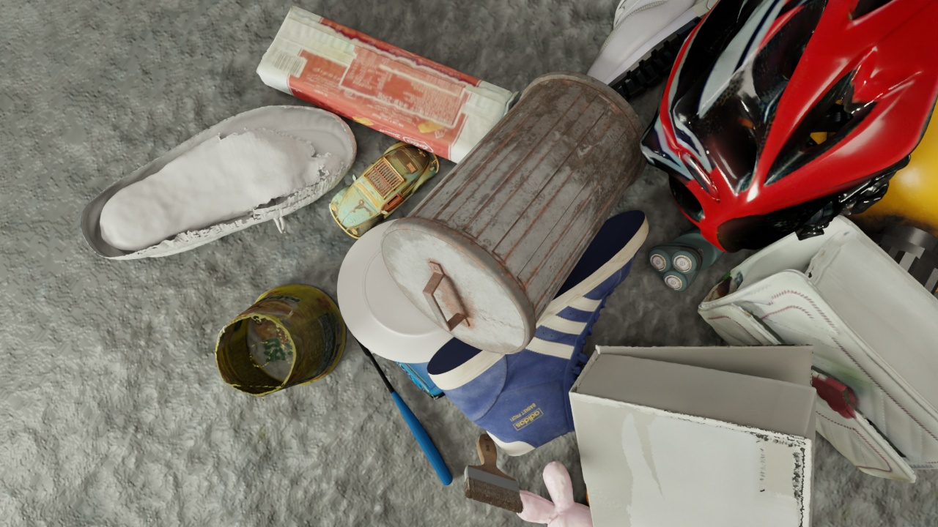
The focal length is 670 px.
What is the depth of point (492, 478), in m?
0.560
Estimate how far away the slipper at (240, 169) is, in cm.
61.3
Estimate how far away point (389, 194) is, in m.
0.591
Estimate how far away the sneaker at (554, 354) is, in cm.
58.4
